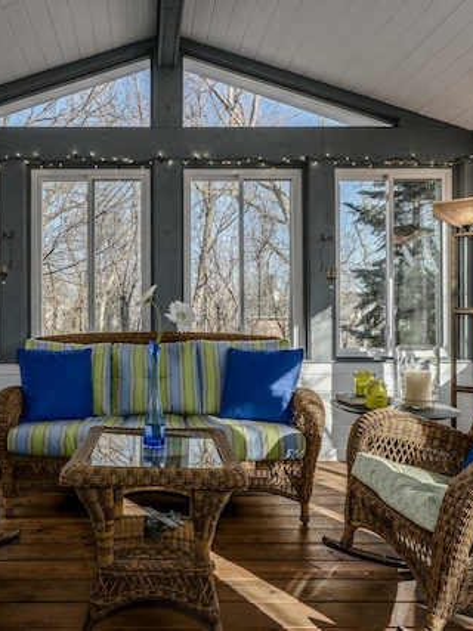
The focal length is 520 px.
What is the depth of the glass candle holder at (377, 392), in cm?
274.5
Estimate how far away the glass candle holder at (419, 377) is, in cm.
279.7
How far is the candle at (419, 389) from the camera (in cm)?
274.6
